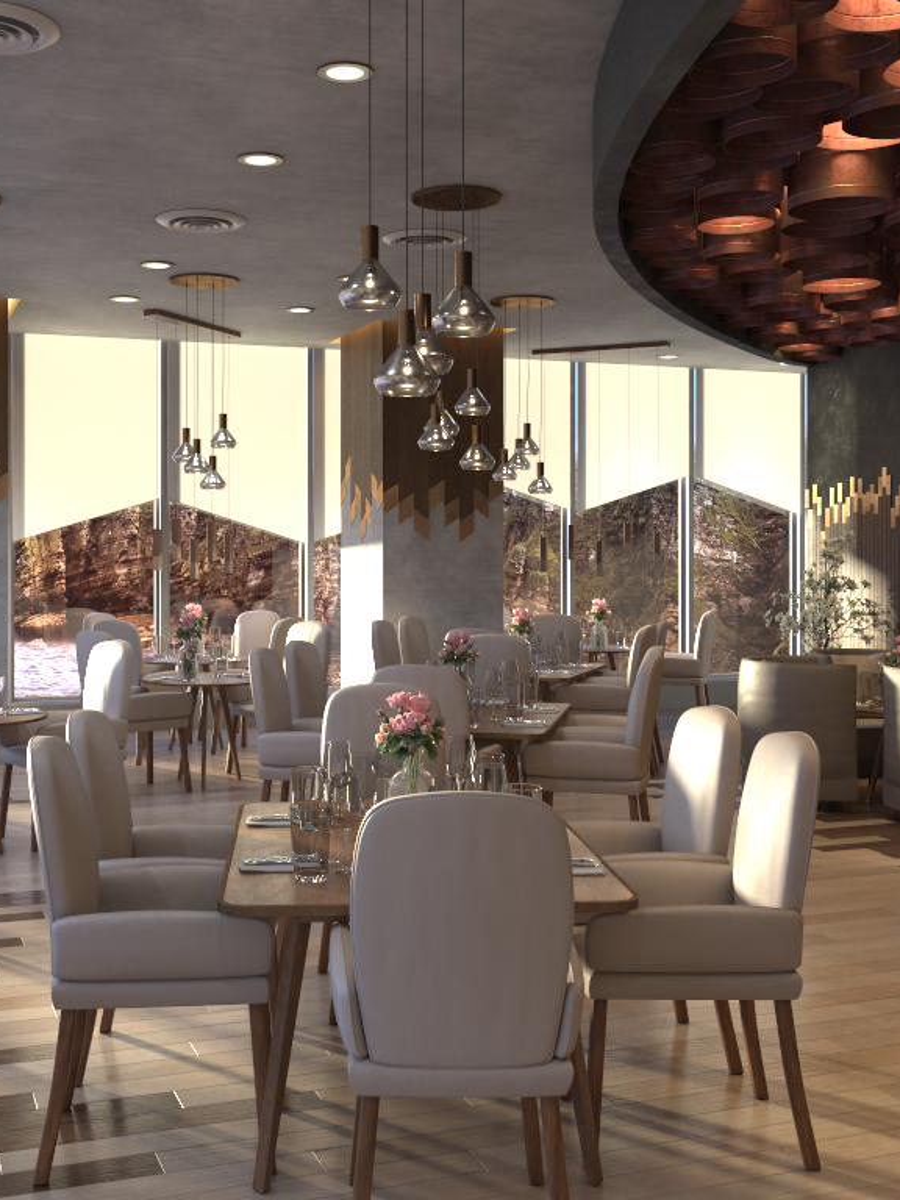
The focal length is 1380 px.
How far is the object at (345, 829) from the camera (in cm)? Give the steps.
Opposite edges: (346, 770), (349, 875)
Physical span: about 25.9 cm
Span in pixels = sqrt((349 - 346)^2 + (875 - 770)^2) = 105 px
Depth = focal length * physical span / span in pixels = 1380 * 25.9 / 105 = 340.4 cm
